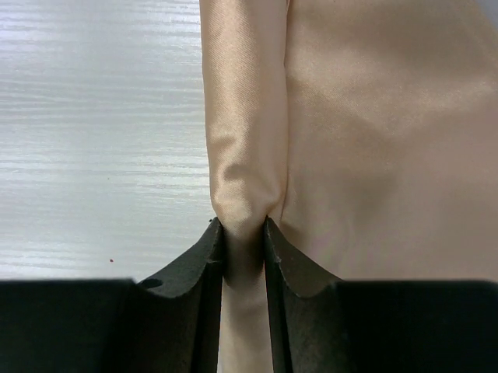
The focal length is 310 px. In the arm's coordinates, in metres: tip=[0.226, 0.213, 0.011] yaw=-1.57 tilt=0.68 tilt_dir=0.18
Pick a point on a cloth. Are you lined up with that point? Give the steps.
Cloth: at (352, 109)
Spot straight below the gripper: (243, 229)
Error right in the image ≈ 0.049 m
Error up in the image ≈ 0.057 m
Image right, in the arm's axes = (cos(yaw), sin(yaw)) = (cos(-1.57), sin(-1.57)) = (0.001, -1.000)
Image up, in the arm's axes = (-sin(yaw), cos(yaw)) = (1.000, 0.001)
Move = error right × image right + error up × image up = 0.049 × (0.001, -1.000) + 0.057 × (1.000, 0.001) = (0.057, -0.049) m
Target = tip + move = (0.226, 0.213) + (0.057, -0.049) = (0.283, 0.164) m
Length of the move = √(0.057² + (-0.049)²) = 0.075 m
Lined up (within 0.02 m)? 0.075 ≥ 0.02, so no
